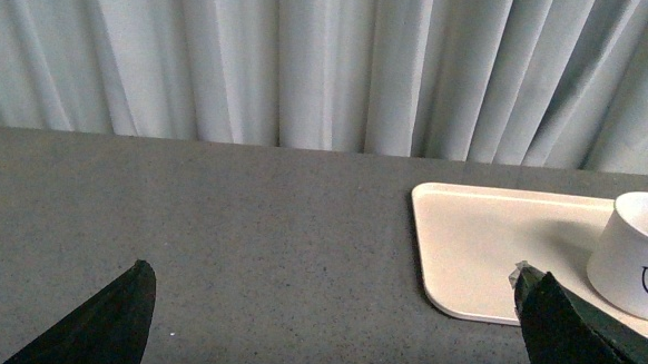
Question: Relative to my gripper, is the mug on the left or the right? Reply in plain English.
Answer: Easy: right.

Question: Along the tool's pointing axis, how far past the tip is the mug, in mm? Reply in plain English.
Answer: About 215 millimeters, forward only.

